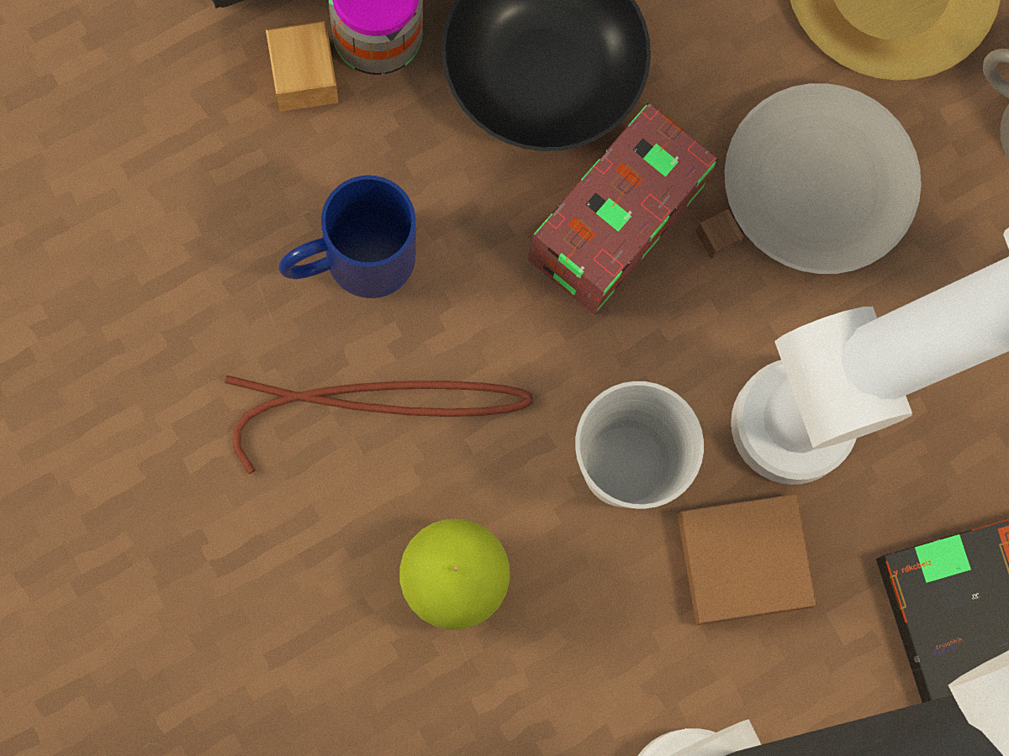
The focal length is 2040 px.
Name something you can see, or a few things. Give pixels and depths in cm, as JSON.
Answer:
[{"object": "box", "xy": [621, 208], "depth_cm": 146.7}]

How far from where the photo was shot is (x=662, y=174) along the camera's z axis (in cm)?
147.3

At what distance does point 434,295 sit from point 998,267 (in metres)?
0.465

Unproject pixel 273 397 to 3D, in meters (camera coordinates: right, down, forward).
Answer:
(-0.171, 0.015, 1.508)

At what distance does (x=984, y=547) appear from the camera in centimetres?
148.2

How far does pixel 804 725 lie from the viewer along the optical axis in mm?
1481

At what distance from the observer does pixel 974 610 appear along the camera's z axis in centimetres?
147.3

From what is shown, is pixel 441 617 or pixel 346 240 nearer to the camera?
pixel 441 617

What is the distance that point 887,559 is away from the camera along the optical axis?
4.845ft

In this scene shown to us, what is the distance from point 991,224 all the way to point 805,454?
24.3cm

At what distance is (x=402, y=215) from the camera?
1493 mm

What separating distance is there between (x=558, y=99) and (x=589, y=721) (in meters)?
0.470

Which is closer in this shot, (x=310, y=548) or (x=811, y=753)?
(x=811, y=753)

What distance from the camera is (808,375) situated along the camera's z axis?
4.306 ft

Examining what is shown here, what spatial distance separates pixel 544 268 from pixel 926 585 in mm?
364

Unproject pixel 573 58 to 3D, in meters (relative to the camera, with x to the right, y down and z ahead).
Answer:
(0.053, -0.246, 1.564)

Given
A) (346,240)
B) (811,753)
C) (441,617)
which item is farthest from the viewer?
(346,240)

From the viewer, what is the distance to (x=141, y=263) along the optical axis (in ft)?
4.997
